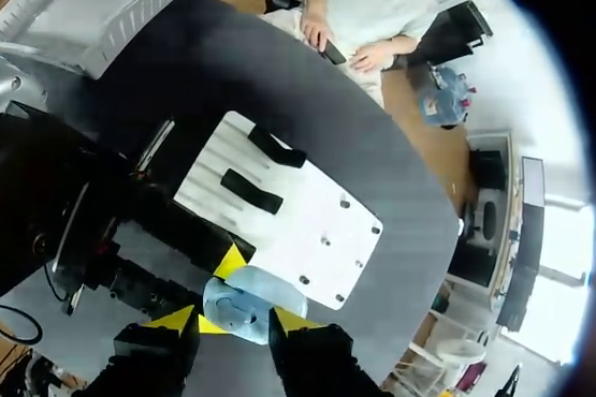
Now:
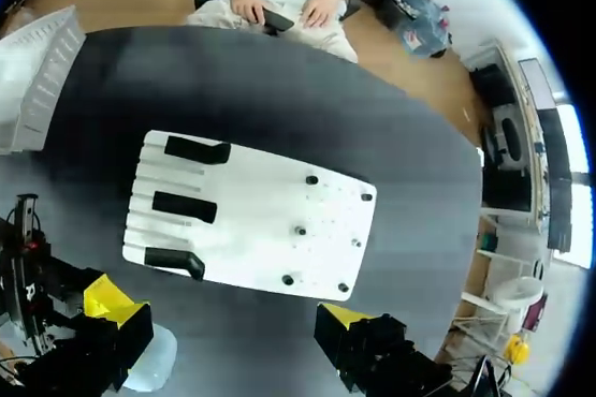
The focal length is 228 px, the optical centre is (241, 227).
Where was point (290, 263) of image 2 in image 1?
[312, 266]
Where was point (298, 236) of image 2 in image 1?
[324, 246]
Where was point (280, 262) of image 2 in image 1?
[306, 263]
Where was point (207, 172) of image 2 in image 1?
[272, 168]
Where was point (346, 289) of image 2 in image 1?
[341, 299]
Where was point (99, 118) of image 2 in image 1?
[179, 75]
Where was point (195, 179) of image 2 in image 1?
[259, 171]
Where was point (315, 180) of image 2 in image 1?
[347, 205]
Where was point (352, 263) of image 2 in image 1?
[351, 280]
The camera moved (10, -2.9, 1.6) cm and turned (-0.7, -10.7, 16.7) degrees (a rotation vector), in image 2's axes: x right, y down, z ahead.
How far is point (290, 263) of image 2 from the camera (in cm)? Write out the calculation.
Same point in image 1: (312, 266)
Lens distortion: small
With the camera's turn undone = (312, 266) rotated by (0.7, 10.7, -16.7) degrees = (370, 236)
Disparity in x = 370 - 290 = 80 px
Pixels from centre = 370 - 241 = 129 px
Depth = (focal length * move right - pixels from centre * move ahead) / disparity = (228 * 10 - 129 * 1.6) / 80 = (2280 - 206.4) / 80 = 2073.6 / 80 = 25.9 cm
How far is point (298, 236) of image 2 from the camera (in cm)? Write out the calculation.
Same point in image 1: (324, 246)
Lens distortion: small
With the camera's turn undone = (324, 246) rotated by (0.7, 10.7, -16.7) degrees = (378, 211)
Disparity in x = 378 - 298 = 80 px
Pixels from centre = 378 - 241 = 137 px
Depth = (focal length * move right - pixels from centre * move ahead) / disparity = (228 * 10 - 137 * 1.6) / 80 = (2280 - 219.2) / 80 = 2060.8 / 80 = 25.8 cm
